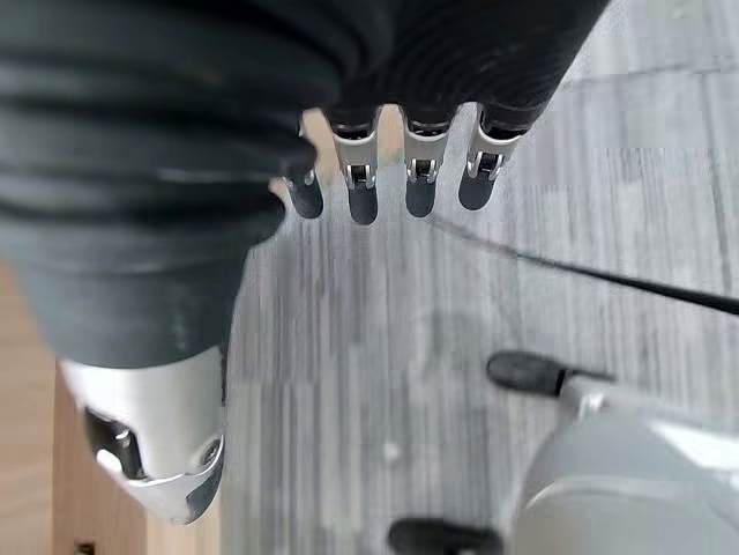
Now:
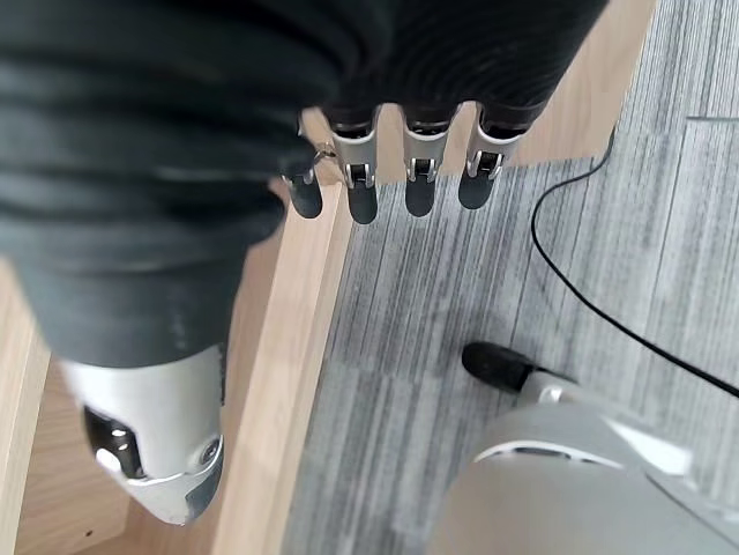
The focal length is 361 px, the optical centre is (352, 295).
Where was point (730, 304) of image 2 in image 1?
[545, 246]
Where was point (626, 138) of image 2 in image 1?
hidden
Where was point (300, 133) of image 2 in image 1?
on the gripper
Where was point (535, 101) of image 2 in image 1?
on the gripper
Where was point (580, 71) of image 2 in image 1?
hidden
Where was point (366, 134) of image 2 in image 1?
on the gripper
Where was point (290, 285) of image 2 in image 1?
hidden
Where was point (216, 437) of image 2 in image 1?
on the gripper
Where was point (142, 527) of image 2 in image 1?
out of view
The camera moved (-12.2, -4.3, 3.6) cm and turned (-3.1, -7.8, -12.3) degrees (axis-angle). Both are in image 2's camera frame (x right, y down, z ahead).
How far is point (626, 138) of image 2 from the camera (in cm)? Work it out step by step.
Same point in image 1: hidden, so can't triangulate
Estimated depth ≈ 55.8 cm
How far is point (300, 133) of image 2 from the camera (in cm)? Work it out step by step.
Same point in image 1: it moves with the camera, so can't triangulate
Estimated depth ≈ 6.7 cm
